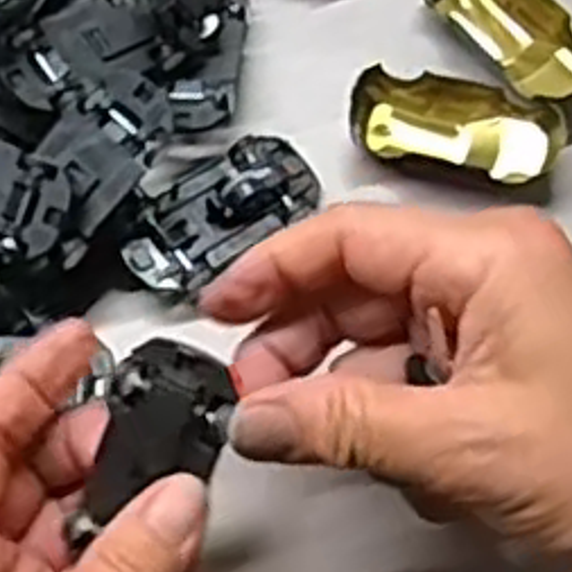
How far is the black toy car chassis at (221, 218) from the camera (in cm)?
39.0
